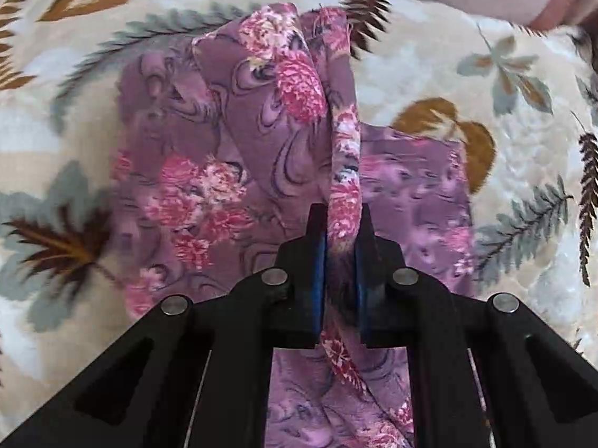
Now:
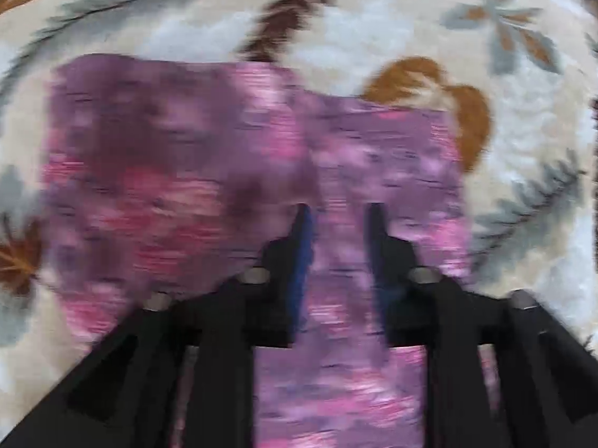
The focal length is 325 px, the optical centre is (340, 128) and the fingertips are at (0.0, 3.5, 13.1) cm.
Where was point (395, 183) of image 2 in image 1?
[420, 196]
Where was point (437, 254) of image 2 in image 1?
[452, 254]
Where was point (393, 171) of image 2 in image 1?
[419, 187]
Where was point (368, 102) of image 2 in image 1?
[399, 132]
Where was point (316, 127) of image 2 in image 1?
[362, 149]
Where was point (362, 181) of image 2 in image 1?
[396, 193]
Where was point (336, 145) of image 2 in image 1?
[377, 164]
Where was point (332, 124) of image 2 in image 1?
[374, 147]
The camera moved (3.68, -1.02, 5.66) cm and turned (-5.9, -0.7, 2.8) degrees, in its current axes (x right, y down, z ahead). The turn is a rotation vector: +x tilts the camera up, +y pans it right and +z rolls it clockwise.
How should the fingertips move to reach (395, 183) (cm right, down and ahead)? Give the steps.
Same point in image 1: (420, 196)
Lens distortion: too large to triangulate
Estimated depth ~ 21.1 cm
Right of the camera = (x - centre x) * depth / focal length = (395 - 340) * 21.1 / 325 = 3.6 cm
Down from the camera = (y - centre y) * depth / focal length = (183 - 128) * 21.1 / 325 = 3.6 cm
Offset = (right, down, depth) - fingertips = (3.6, 3.6, 21.1) - (0.0, 3.5, 13.1) = (3.6, 0.1, 8.0) cm
Would the fingertips close on that exact spot? no
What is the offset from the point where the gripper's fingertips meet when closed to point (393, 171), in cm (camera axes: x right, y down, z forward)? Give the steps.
Same point in image 1: (419, 187)
Lens distortion: too large to triangulate
Estimated depth ~ 21.2 cm
Right of the camera = (x - centre x) * depth / focal length = (393 - 340) * 21.2 / 325 = 3.5 cm
Down from the camera = (y - centre y) * depth / focal length = (171 - 128) * 21.2 / 325 = 2.8 cm
Offset = (right, down, depth) - fingertips = (3.5, 2.8, 21.2) - (0.0, 3.5, 13.1) = (3.5, -0.7, 8.1) cm
Would the fingertips close on that exact spot? no
